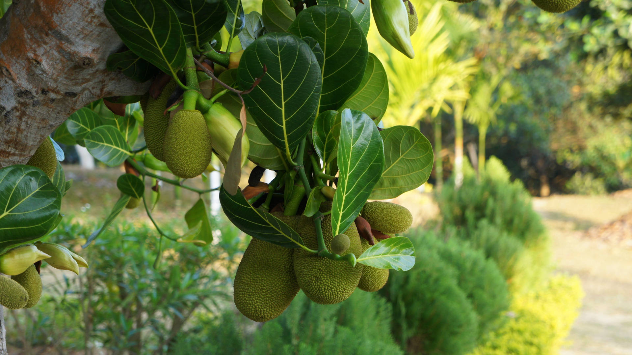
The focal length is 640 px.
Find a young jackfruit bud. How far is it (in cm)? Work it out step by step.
Pixel: (225, 133)
Edge pixels: (212, 105), (241, 165)
Apparent span = sqrt((241 - 212)^2 + (165 - 105)^2) = 67 px
Real span: about 7.9 cm
Depth = focal length * real span / apparent span = 640 * 7.9 / 67 = 75.5 cm
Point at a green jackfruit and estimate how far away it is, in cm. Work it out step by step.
Pixel: (266, 278)
Edge pixels: (254, 320), (281, 214)
Apparent span = sqrt((281 - 254)^2 + (320 - 214)^2) = 109 px
Real span: about 14.2 cm
Depth = focal length * real span / apparent span = 640 * 14.2 / 109 = 83.4 cm
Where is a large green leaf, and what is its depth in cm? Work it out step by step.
Pixel: (355, 167)
Edge pixels: (344, 230), (365, 114)
Apparent span = sqrt((365 - 344)^2 + (230 - 114)^2) = 118 px
Real span: about 14.5 cm
Depth = focal length * real span / apparent span = 640 * 14.5 / 118 = 78.6 cm
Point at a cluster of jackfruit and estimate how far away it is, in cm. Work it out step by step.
Pixel: (308, 268)
Edge pixels: (234, 297), (410, 221)
Apparent span = sqrt((410 - 234)^2 + (297 - 221)^2) = 192 px
Real span: about 24.8 cm
Depth = focal length * real span / apparent span = 640 * 24.8 / 192 = 82.7 cm
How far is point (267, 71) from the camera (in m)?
0.734
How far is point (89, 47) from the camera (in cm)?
77.6
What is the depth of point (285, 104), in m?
0.758
